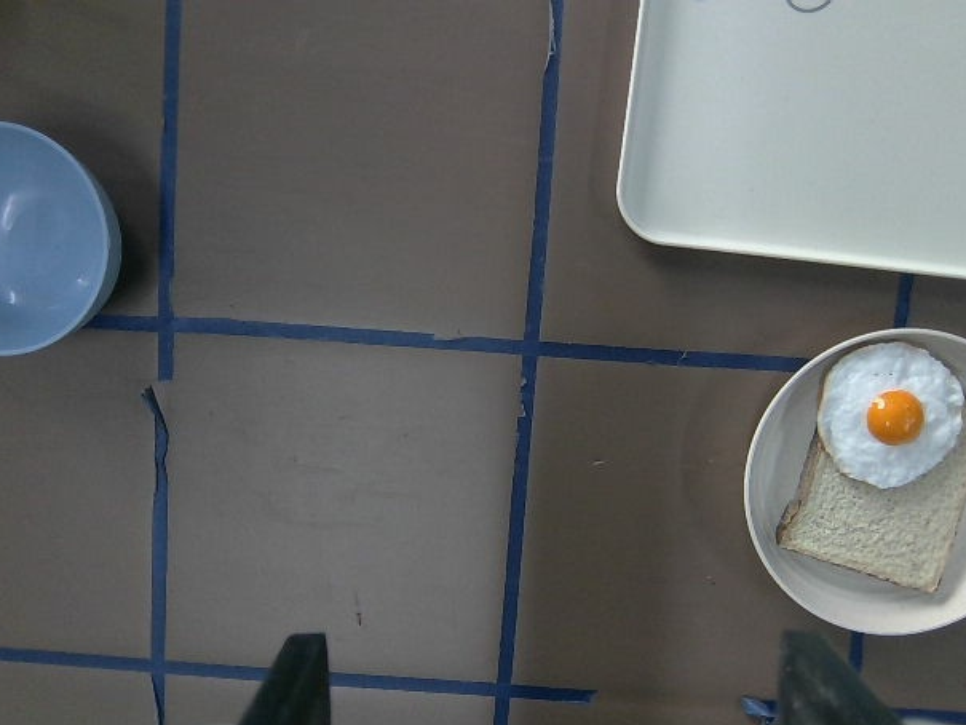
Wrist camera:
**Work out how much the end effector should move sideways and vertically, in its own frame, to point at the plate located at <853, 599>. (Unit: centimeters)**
Right: 22.5 centimeters, down: 12.0 centimeters

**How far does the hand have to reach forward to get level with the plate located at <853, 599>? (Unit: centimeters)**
Approximately 31.7 centimeters

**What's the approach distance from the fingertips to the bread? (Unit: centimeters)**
Approximately 31.4 centimeters

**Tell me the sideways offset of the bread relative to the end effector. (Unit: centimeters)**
Right: 24.8 centimeters

